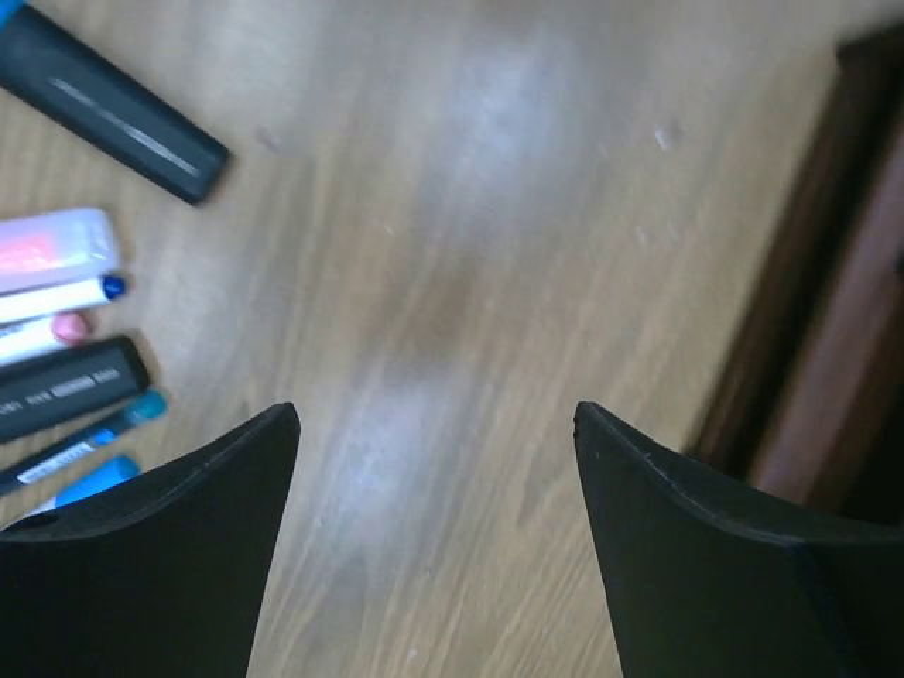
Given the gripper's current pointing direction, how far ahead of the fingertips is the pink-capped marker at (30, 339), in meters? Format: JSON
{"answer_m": 0.05}
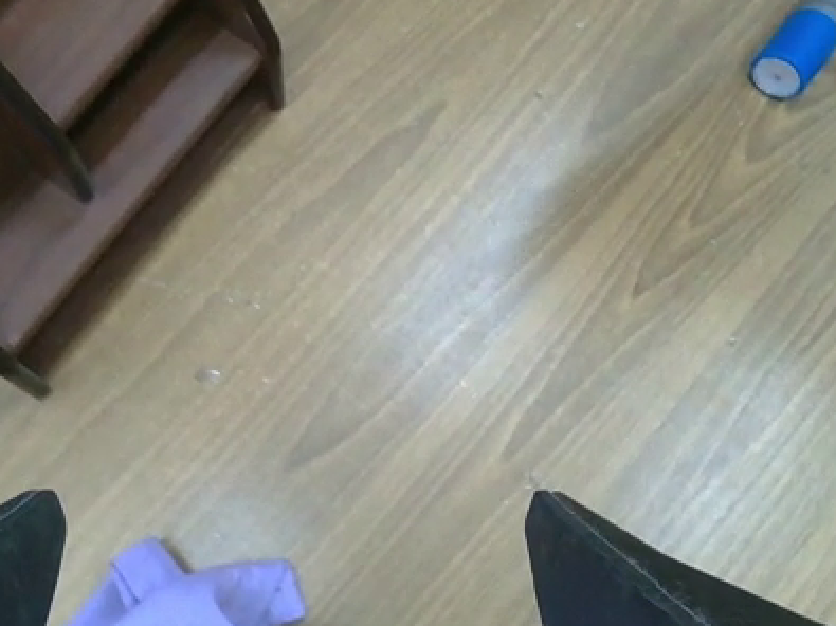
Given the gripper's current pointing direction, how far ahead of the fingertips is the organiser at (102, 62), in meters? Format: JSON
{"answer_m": 0.22}
